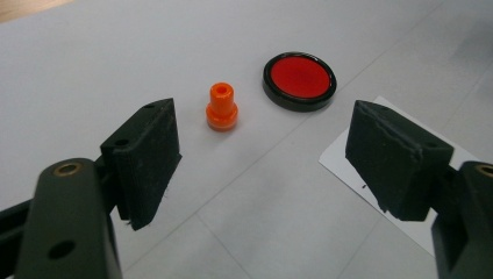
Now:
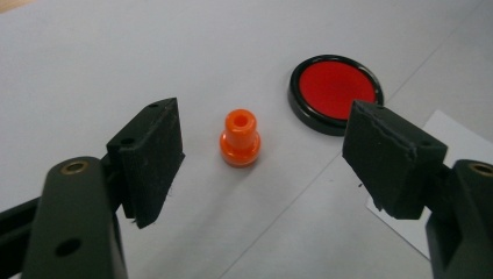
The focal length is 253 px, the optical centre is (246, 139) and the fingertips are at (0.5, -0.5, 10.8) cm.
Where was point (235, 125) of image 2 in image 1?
[217, 92]
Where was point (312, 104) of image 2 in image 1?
[281, 87]
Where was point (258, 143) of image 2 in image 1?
[236, 112]
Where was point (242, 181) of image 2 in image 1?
[222, 141]
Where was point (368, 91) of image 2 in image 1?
[324, 79]
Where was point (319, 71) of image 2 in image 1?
[287, 64]
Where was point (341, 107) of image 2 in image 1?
[303, 90]
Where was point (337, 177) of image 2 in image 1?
[297, 140]
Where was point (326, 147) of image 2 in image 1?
[290, 119]
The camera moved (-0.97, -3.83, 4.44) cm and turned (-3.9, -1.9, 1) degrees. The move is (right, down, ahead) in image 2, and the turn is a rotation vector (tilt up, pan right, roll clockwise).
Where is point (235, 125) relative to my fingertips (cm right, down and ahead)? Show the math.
Match in image 1: (217, 92)
Lens distortion: small
With the camera's turn undone = (217, 92) rotated by (3.9, 1.9, -1) degrees = (224, 75)
Parallax in y = 75 - 125 = -50 px
Pixels from centre = 75 - 139 = -64 px
Depth = (focal length · move down - pixels from centre · move ahead) / parallax = (253 · (-3.83) - (-64) · 4.44) / (-50) = (-968.99 - (-284.16)) / (-50) = -684.83 / (-50) = 13.7 cm
Right of the camera = (x - centre x) · depth / focal length = (235 - 246) · 13.7 / 253 = -0.6 cm
Down from the camera = (y - centre y) · depth / focal length = (125 - 139) · 13.7 / 253 = -0.8 cm
From the fingertips = (right, down, depth) - fingertips = (-0.6, -0.8, 13.7) - (0.5, -0.5, 10.8) = (-1.1, -0.3, 2.9) cm
If I closed now, would that point be between the fingertips? no
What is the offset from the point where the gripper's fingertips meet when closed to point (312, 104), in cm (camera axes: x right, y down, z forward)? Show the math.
Match in image 1: (281, 87)
Lens distortion: small
With the camera's turn undone = (281, 87) rotated by (3.9, 1.9, -1) degrees = (289, 68)
Parallax in y = 68 - 104 = -36 px
Pixels from centre = 68 - 139 = -71 px
Depth = (focal length · move down - pixels from centre · move ahead) / parallax = (253 · (-3.83) - (-71) · 4.44) / (-36) = (-968.99 - (-315.24)) / (-36) = -653.75 / (-36) = 18.2 cm
Right of the camera = (x - centre x) · depth / focal length = (312 - 246) · 18.2 / 253 = 4.7 cm
Down from the camera = (y - centre y) · depth / focal length = (104 - 139) · 18.2 / 253 = -2.5 cm
From the fingertips = (right, down, depth) - fingertips = (4.7, -2.5, 18.2) - (0.5, -0.5, 10.8) = (4.2, -2.0, 7.4) cm
If I closed now, would that point be between the fingertips? no
